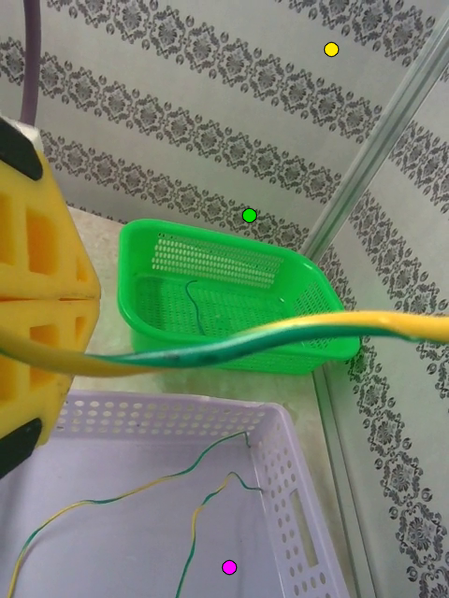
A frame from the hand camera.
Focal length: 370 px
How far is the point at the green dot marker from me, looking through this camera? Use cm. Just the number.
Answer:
80.8
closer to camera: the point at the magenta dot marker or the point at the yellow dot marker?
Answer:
point at the magenta dot marker
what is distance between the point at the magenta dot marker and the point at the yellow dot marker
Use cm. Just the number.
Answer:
75.0
